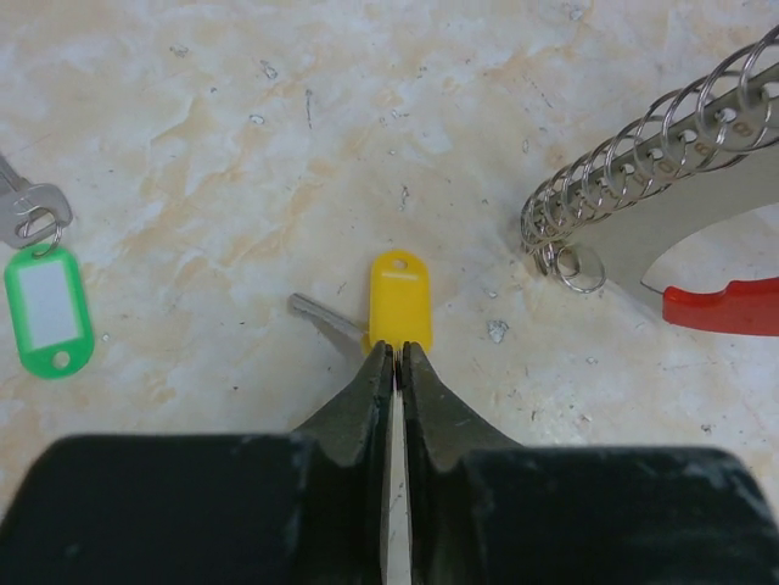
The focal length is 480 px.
Is the yellow-tagged key at (402, 316) too wide for gripper fingers that max out at 50 mm?
no
For the yellow-tagged key at (402, 316), the stationary target, which direction must the green-tagged key at (44, 289) be moved horizontally in the image?
right
